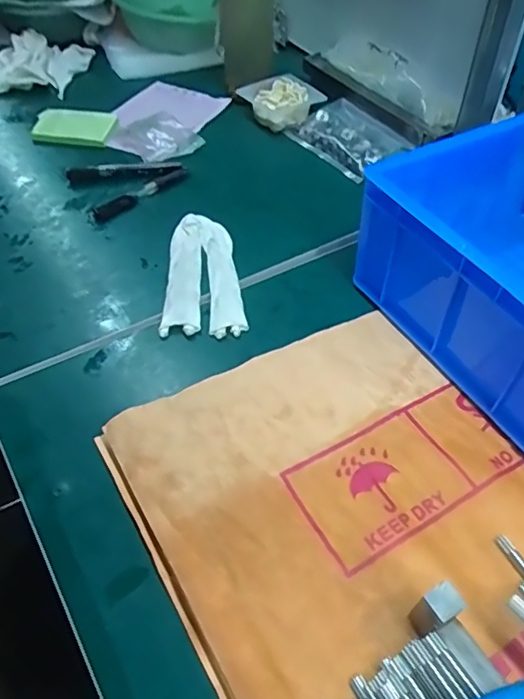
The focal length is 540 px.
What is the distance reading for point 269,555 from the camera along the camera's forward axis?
372 millimetres

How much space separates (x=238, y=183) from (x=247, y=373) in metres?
0.31

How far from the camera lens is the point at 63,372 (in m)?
0.49

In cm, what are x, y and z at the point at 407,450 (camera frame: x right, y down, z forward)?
(11.9, 8.3, 42.9)

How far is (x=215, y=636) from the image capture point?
0.33m

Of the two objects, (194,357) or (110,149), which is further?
(110,149)

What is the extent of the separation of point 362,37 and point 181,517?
70.7cm

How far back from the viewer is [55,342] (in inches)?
19.99

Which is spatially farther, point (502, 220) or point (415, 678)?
point (502, 220)

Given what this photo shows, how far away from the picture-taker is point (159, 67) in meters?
0.90

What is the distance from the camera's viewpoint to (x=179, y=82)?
866mm

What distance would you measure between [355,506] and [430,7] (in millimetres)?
622

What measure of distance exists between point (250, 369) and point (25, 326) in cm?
21.9

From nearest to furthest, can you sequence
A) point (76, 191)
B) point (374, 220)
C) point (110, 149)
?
point (374, 220) < point (76, 191) < point (110, 149)

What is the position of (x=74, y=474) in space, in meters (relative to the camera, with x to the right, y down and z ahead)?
(-0.145, 0.098, 0.422)

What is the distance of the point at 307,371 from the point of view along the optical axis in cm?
47.2

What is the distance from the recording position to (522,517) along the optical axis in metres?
0.39

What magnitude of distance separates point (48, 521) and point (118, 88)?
2.291ft

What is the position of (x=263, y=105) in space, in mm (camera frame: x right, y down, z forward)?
(3, -330, 766)

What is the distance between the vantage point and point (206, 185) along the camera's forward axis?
674 mm

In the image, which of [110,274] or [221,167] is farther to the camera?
[221,167]

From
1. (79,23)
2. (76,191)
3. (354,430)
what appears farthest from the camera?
(79,23)

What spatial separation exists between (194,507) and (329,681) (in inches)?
5.67
